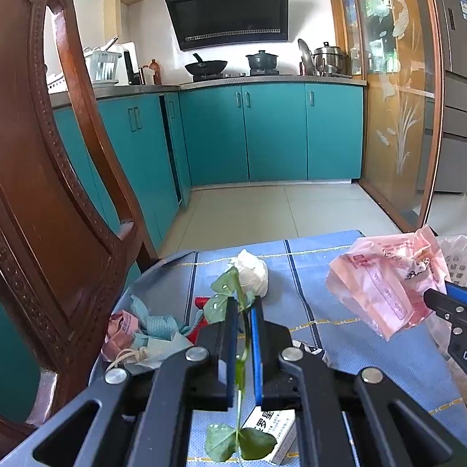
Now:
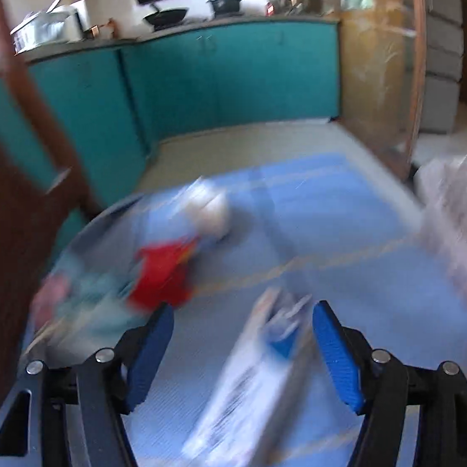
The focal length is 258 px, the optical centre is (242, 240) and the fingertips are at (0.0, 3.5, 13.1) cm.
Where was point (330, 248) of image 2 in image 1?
[347, 313]
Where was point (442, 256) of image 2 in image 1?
[440, 330]
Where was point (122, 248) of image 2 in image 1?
[178, 296]
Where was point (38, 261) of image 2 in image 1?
[111, 299]
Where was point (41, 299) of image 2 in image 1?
[112, 331]
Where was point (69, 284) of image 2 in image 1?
[138, 321]
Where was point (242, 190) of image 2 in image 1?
[279, 257]
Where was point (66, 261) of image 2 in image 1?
[133, 302]
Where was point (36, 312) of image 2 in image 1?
[110, 340]
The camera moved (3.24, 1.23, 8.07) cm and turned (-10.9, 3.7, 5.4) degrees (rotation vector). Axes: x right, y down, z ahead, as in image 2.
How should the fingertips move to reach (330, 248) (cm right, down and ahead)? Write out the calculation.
Same point in image 1: (347, 313)
Lens distortion: too large to triangulate
Depth by eye ≈ 25.0 cm
Right of the camera ≈ 8.9 cm
Down from the camera ≈ 0.8 cm
From the fingertips = (right, down, depth) - fingertips = (8.9, 0.8, 25.0) - (0.0, 3.5, 13.1) = (8.9, -2.7, 11.9) cm
Between the fingers? no
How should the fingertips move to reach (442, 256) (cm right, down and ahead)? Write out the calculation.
Same point in image 1: (440, 330)
Lens distortion: too large to triangulate
Depth by eye ≈ 19.2 cm
Right of the camera ≈ 19.3 cm
Down from the camera ≈ 1.5 cm
From the fingertips = (right, down, depth) - fingertips = (19.3, 1.5, 19.2) - (0.0, 3.5, 13.1) = (19.3, -2.0, 6.1) cm
Between the fingers? no
